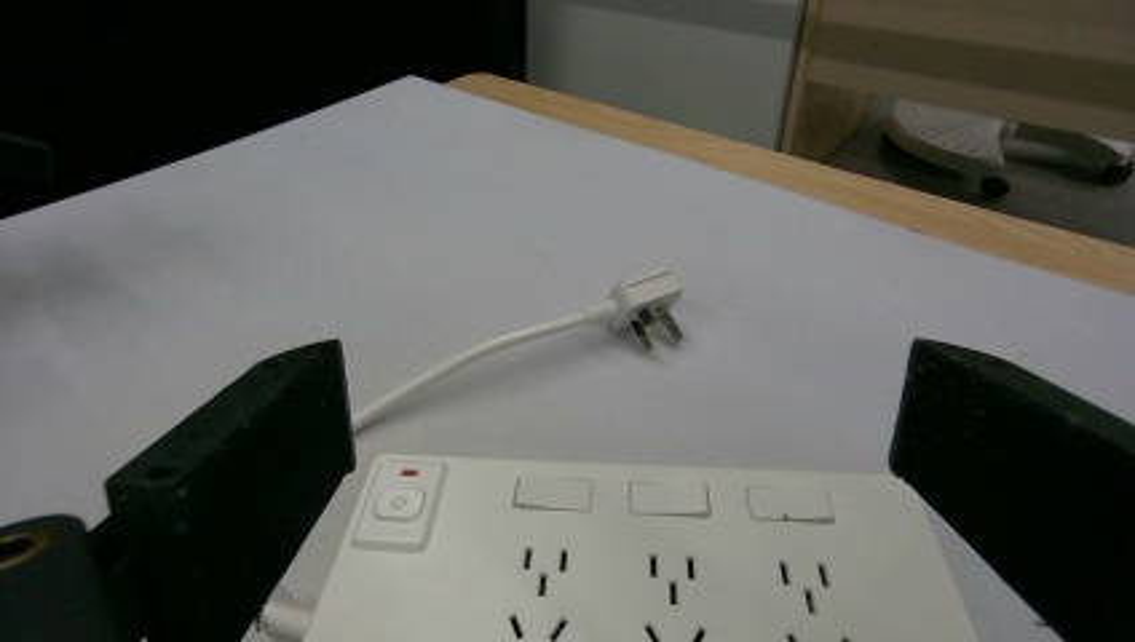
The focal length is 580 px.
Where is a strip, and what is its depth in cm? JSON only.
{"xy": [643, 555], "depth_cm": 20.2}
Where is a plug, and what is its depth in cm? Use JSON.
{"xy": [651, 306], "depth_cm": 30.8}
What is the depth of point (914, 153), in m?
1.630
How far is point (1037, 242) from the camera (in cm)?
39.4
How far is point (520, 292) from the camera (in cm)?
35.7
